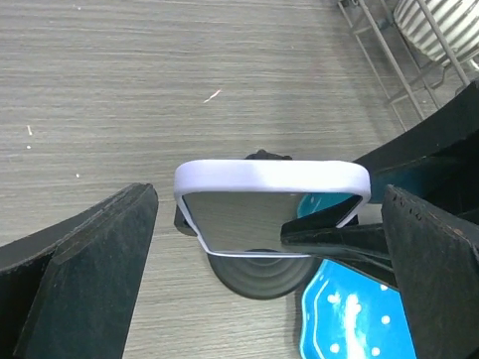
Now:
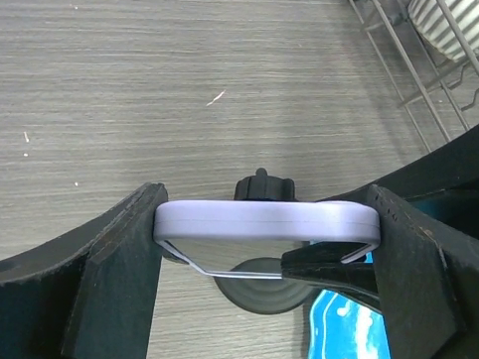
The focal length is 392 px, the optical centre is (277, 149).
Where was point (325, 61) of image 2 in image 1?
[316, 63]
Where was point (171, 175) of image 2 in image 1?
[169, 167]
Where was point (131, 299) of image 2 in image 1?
on the gripper
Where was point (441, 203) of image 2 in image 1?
[421, 173]
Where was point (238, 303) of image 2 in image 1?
[233, 289]
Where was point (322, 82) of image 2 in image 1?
[313, 82]
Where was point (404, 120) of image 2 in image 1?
[391, 119]
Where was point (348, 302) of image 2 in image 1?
[338, 289]
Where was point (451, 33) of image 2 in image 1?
[433, 35]
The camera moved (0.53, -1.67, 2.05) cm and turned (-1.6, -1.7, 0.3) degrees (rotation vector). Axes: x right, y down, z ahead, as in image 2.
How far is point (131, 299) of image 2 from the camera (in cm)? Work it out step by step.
Match in image 1: it moves with the camera, so can't triangulate
Estimated depth ≈ 7.4 cm
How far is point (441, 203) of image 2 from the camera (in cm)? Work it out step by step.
Match in image 1: (421, 173)
Lens distortion: small
Corrected for the turn = (421, 173) rotated by (1.6, 1.7, -0.3) degrees = (434, 161)
Shift in y = 161 - 203 = -42 px
Pixels from centre = 161 - 149 = 12 px
Depth = (focal length · move down - pixels from centre · move ahead) / shift = (392 · (-1.67) - 12 · 2.05) / (-42) = (-654.64 - 24.6) / (-42) = -679.24 / (-42) = 16.2 cm
